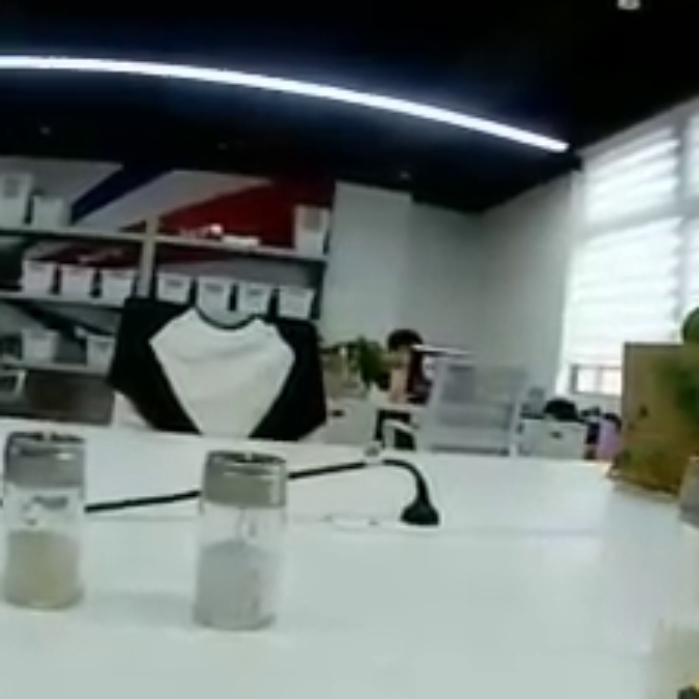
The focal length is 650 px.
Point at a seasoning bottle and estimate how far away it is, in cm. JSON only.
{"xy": [243, 495], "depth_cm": 31.7}
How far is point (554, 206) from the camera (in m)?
4.359
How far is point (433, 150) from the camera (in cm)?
485.9
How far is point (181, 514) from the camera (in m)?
0.546
